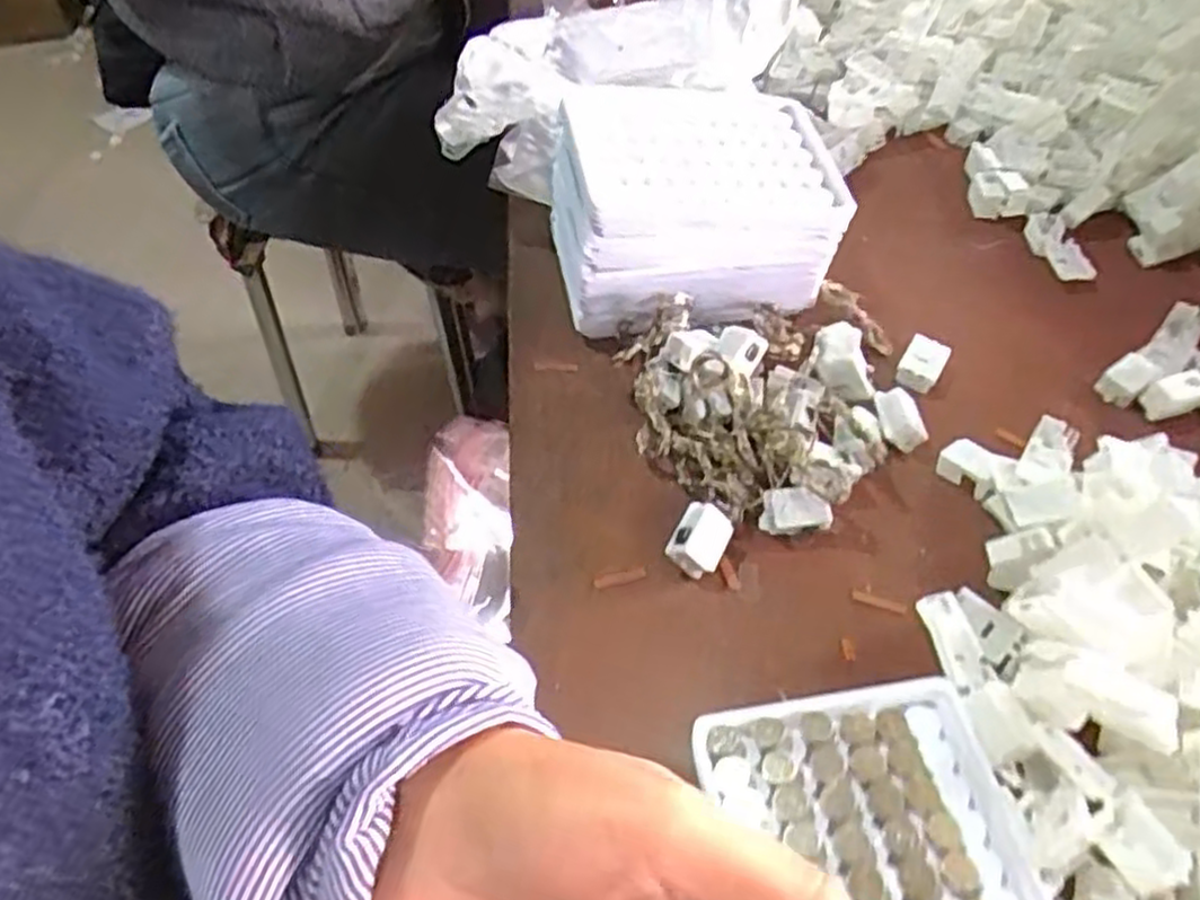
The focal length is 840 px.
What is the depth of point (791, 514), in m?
0.358
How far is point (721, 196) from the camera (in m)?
0.396
